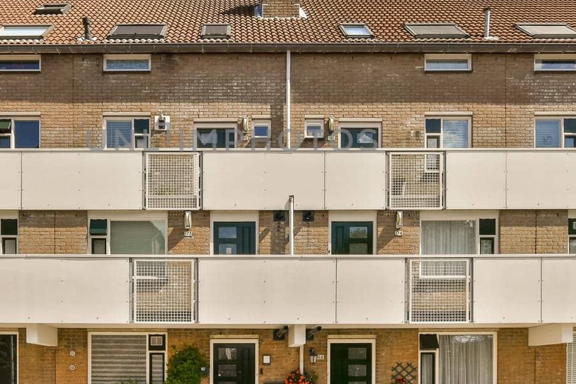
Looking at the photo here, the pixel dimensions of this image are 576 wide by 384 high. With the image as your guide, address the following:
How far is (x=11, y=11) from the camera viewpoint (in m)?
13.7

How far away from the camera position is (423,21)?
552 inches

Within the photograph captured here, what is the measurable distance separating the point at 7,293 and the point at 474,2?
14.8 metres

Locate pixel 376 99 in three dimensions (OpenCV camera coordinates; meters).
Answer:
(2.05, -2.20, 12.43)

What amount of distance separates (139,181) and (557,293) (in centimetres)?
906

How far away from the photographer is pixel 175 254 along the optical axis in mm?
11534

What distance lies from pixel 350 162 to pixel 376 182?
714mm

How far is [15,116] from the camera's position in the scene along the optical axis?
1165 centimetres

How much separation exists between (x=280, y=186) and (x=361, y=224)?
7.18 feet

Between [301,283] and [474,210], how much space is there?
440cm

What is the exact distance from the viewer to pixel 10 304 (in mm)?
10602

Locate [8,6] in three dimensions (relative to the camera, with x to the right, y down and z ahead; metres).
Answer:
(-8.23, -5.46, 14.19)

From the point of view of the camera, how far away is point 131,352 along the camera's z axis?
1221 cm

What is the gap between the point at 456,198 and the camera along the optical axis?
39.4ft

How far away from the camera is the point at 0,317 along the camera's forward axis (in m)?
10.6

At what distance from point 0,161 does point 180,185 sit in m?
3.98

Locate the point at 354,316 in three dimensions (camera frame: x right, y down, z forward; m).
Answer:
(1.33, 2.54, 11.39)

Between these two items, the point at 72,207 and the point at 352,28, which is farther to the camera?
the point at 352,28

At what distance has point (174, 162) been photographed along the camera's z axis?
443 inches
